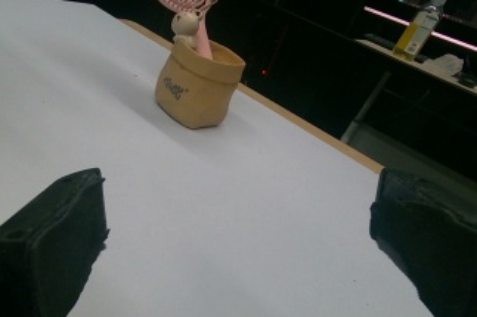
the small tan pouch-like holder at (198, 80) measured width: 78 millimetres
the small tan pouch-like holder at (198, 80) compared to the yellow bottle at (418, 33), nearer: The small tan pouch-like holder
